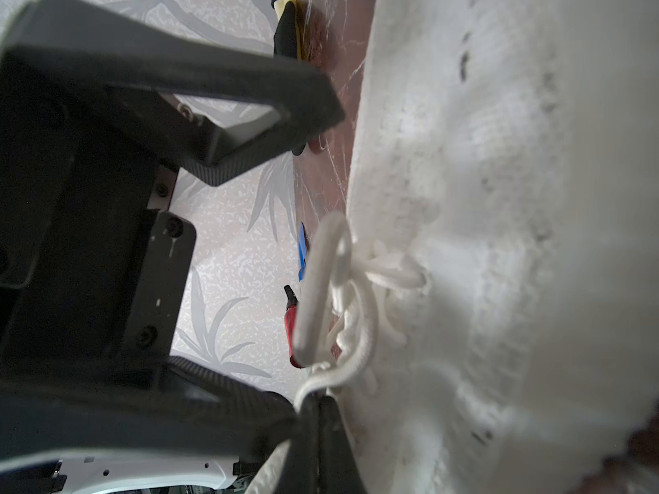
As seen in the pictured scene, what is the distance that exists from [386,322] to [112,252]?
0.320 feet

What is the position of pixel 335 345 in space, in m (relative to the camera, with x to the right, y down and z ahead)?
(0.002, 0.032, 0.097)

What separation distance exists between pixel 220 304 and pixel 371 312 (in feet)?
2.202

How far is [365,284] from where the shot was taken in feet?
0.292

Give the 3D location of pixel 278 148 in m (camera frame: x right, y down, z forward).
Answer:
(-0.017, -0.030, 0.091)

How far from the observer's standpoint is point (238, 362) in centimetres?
73.7

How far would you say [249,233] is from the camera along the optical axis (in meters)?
0.652

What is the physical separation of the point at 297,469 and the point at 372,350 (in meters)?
0.036

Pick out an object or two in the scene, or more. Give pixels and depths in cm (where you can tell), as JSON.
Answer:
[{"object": "laces", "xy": [334, 368]}, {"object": "sneaker", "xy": [529, 256], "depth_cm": 5.4}]

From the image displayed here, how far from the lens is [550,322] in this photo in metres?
0.055

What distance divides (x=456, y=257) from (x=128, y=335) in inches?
4.28

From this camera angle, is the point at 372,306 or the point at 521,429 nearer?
the point at 521,429

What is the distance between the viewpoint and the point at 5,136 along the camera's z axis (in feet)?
0.212

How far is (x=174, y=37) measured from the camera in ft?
0.207

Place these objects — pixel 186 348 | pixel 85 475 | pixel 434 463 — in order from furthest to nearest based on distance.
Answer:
pixel 186 348
pixel 85 475
pixel 434 463

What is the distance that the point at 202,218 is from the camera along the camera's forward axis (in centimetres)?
61.8

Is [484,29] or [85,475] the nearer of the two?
[484,29]

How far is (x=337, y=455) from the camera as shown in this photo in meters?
0.067
